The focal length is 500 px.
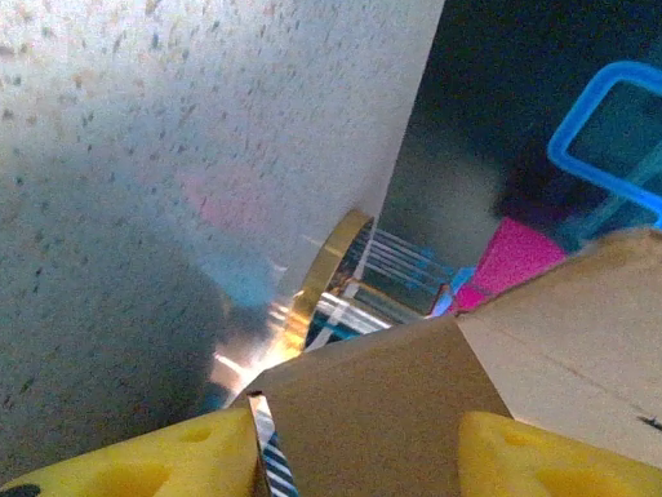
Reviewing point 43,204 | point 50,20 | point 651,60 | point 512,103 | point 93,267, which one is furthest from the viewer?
point 512,103

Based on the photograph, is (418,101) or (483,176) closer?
(418,101)

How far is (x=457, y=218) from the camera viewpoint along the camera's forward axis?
0.64 m

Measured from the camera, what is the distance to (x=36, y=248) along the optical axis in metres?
0.13

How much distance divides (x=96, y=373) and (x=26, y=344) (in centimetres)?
4.8

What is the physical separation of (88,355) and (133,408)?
71mm

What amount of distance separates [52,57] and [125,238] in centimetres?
6.8

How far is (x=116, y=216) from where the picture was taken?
0.15 meters

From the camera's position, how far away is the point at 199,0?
0.454 feet

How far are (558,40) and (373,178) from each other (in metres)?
0.21

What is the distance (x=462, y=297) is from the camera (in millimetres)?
590

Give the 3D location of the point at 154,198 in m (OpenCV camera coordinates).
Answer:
(-0.057, -0.016, 0.165)

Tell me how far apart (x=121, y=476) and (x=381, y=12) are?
0.923 ft

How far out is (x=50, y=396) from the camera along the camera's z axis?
0.543 ft

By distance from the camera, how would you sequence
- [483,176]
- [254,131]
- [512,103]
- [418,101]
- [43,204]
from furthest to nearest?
[483,176] → [418,101] → [512,103] → [254,131] → [43,204]

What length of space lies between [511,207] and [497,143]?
94mm

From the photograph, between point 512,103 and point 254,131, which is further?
point 512,103

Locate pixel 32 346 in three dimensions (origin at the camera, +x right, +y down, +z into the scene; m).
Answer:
(-0.085, 0.028, 0.145)

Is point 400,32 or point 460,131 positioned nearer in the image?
point 400,32

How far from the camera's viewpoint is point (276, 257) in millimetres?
334

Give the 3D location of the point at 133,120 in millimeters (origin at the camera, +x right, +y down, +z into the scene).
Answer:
(-53, -35, 138)

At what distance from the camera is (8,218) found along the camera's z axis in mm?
115

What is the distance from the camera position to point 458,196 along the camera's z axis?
2.000ft
